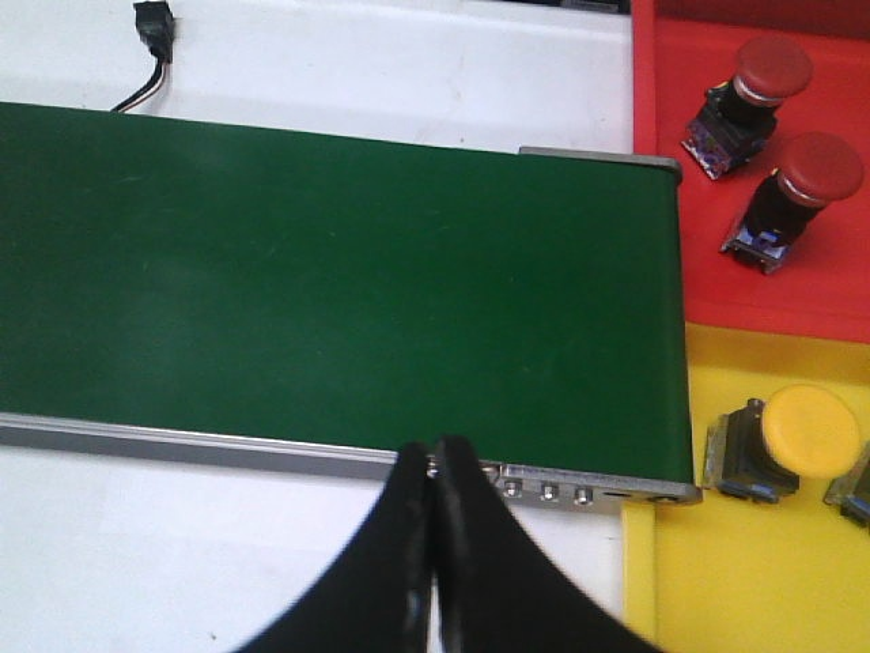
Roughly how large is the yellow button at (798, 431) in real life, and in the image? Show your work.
Actual span ≈ 3.6 cm
Opposite edges: (763, 431), (858, 431)
Span in pixels = 858 - 763 = 95 px
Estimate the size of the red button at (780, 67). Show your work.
Actual span ≈ 3.6 cm
Opposite edges: (737, 67), (812, 67)
Span in pixels = 812 - 737 = 75 px
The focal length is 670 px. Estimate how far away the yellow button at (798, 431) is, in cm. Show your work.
Distance from the camera = focal length × actual span / span in pixels = 670 × 3.6 / 95 = 25.4 cm
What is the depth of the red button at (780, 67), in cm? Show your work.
Distance from the camera = focal length × actual span / span in pixels = 670 × 3.6 / 75 = 32.2 cm
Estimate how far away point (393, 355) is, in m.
0.281
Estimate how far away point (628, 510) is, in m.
0.295
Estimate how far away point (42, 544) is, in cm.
31.1
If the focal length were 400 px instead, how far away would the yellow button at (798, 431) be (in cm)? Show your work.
Distance from the camera = focal length × actual span / span in pixels = 400 × 3.6 / 95 = 15.2 cm
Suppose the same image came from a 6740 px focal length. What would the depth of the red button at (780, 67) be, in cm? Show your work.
Distance from the camera = focal length × actual span / span in pixels = 6740 × 3.6 / 75 = 323.5 cm
